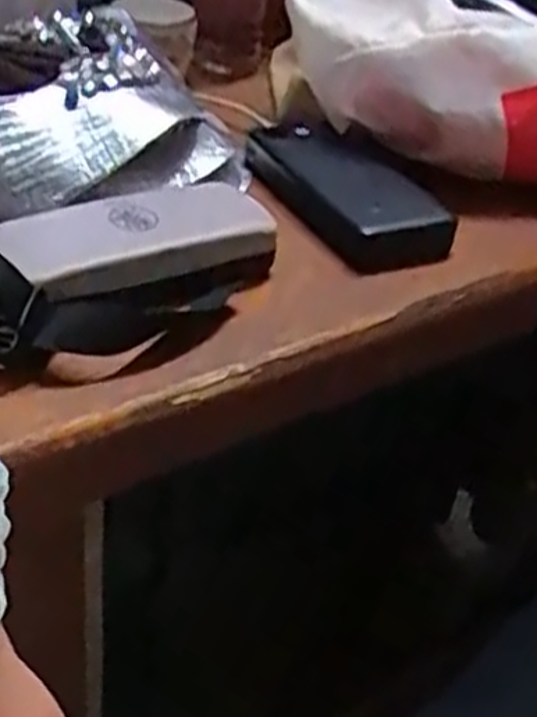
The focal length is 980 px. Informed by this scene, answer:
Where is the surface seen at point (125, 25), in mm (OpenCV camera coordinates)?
(-87, -201, 607)

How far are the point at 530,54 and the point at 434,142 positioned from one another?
0.088 m

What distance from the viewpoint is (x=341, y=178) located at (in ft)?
2.086

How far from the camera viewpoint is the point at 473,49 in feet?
1.980

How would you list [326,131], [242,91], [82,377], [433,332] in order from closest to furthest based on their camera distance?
[82,377]
[433,332]
[326,131]
[242,91]

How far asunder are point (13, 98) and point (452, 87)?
0.264 meters

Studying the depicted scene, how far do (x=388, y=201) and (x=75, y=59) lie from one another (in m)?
0.200

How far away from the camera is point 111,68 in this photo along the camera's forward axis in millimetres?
560

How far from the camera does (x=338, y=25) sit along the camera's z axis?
2.106 ft

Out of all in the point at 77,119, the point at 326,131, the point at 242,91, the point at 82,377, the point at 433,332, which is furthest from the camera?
the point at 242,91

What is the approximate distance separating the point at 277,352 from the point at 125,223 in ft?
0.359

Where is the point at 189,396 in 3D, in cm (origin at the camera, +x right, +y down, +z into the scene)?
(-3.9, 1.9, 48.3)

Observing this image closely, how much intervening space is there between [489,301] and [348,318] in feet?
0.356

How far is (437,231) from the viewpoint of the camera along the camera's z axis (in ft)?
2.013

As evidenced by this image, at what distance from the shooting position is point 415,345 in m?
0.608

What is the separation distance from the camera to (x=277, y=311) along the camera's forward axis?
0.541 meters

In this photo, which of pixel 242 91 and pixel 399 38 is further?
pixel 242 91

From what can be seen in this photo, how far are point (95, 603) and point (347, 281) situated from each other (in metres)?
0.239

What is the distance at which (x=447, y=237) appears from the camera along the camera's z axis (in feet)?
1.988

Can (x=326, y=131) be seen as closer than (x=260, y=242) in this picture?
No

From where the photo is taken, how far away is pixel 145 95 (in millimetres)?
568

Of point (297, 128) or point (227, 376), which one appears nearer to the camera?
point (227, 376)

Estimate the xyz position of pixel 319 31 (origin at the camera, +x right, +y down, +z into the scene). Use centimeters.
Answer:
(3.2, -20.5, 63.5)
